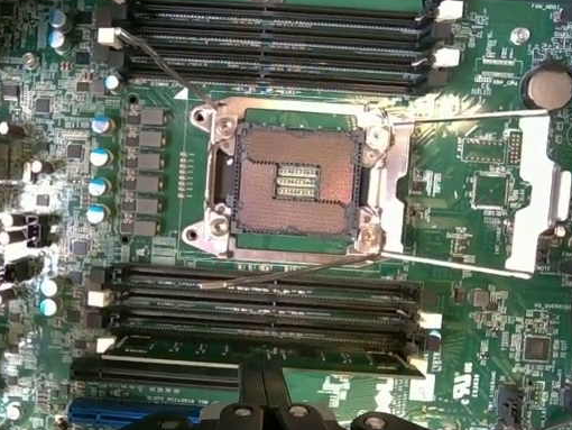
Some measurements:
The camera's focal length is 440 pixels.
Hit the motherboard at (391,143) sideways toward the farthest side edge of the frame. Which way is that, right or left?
left
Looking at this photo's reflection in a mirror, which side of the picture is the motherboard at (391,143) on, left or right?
left
